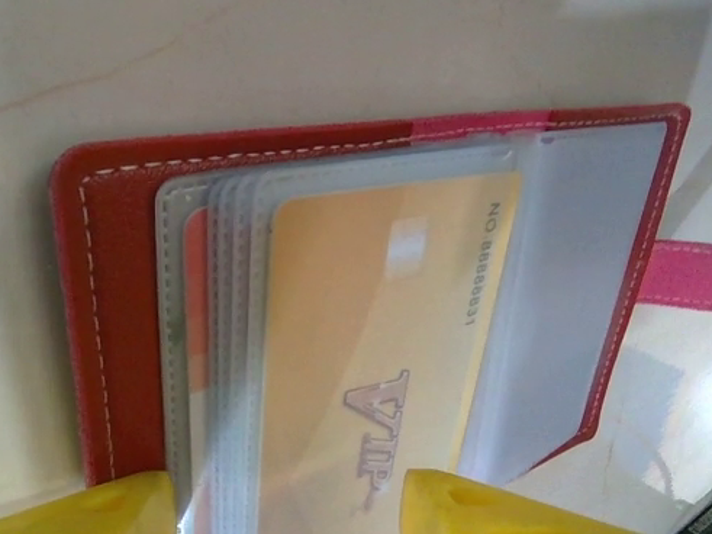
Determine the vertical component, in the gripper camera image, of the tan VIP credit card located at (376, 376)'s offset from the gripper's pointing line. 9 mm up
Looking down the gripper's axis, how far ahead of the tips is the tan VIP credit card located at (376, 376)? roughly 22 mm
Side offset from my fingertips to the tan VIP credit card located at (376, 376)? 17 mm right
